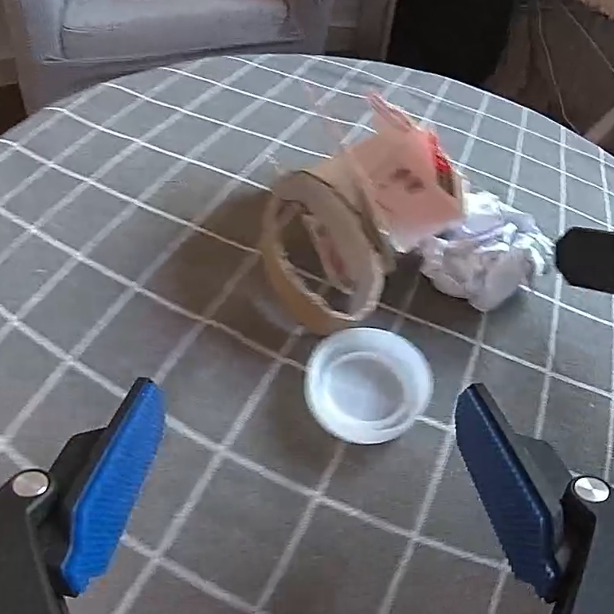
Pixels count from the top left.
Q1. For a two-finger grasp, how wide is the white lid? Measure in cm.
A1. 4.3

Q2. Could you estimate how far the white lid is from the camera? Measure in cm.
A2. 15.9

